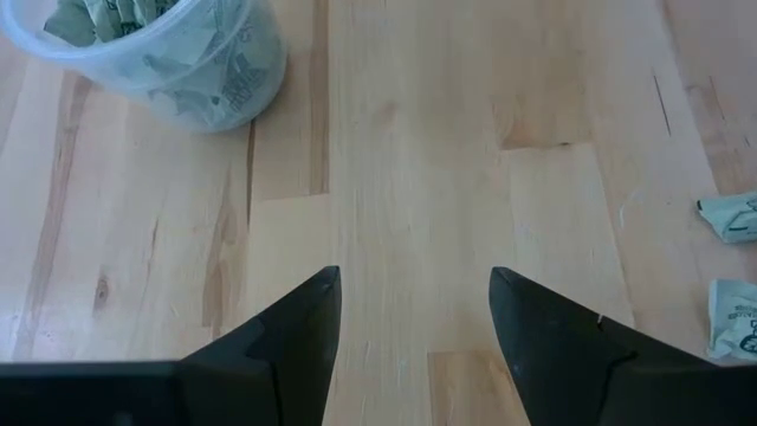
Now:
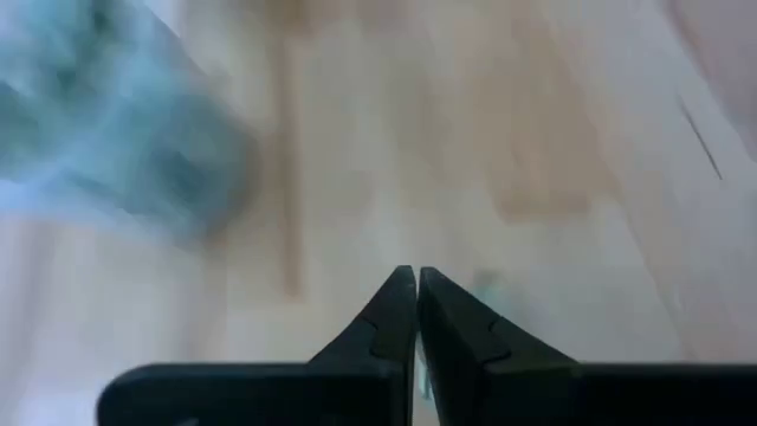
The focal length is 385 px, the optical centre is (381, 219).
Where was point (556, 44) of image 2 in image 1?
[570, 33]
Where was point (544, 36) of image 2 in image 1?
[561, 25]
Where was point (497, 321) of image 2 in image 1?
on the gripper
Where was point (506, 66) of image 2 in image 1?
[528, 46]
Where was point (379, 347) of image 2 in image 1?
on the gripper
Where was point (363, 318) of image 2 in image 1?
on the gripper
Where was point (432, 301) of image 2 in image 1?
on the gripper
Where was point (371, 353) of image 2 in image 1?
on the gripper
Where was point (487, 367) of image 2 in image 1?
on the gripper
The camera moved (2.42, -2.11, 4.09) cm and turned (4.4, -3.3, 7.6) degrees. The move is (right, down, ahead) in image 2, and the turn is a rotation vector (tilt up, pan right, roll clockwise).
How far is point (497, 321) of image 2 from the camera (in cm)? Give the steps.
In image 1: it moves with the camera, so can't triangulate
Estimated depth: about 7.2 cm
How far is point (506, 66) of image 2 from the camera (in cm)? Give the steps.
In image 1: (528, 46)
Lens distortion: small
Without the rotation = (528, 46) rotated by (-4.4, 3.3, -7.6) degrees = (526, 58)
Parallax in x = 526 - 506 = 20 px
Pixels from centre = 526 - 381 = 145 px
Depth = (focal length * move right - pixels from centre * move ahead) / parallax = (385 * 2.42 - 145 * 4.09) / 20 = (931.7 - 593.05) / 20 = 338.65 / 20 = 16.9 cm
